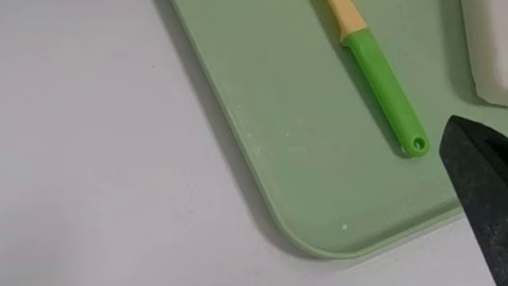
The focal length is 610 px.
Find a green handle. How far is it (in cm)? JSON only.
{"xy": [359, 41], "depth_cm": 32.9}
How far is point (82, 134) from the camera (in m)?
0.321
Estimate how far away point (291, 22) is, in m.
0.346
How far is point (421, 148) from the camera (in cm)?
31.6
